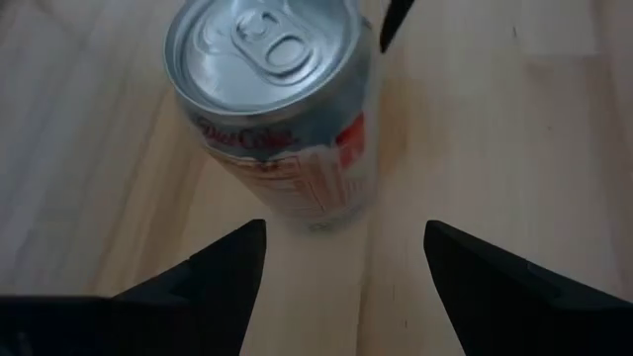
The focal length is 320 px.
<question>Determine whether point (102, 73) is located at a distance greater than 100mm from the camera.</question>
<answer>Yes</answer>
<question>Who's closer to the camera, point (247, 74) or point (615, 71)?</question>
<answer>point (247, 74)</answer>
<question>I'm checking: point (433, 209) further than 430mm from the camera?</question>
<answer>No</answer>
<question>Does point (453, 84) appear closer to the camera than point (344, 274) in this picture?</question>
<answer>No</answer>
